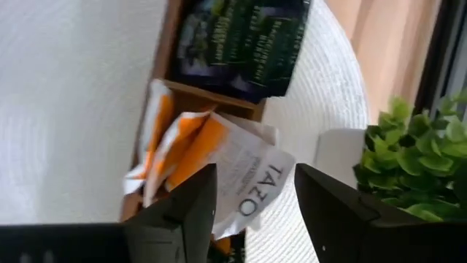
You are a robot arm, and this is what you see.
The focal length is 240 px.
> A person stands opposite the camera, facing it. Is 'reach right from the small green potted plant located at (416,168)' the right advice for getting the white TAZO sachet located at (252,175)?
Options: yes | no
yes
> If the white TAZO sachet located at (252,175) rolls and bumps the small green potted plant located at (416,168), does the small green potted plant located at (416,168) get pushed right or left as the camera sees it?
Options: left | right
right
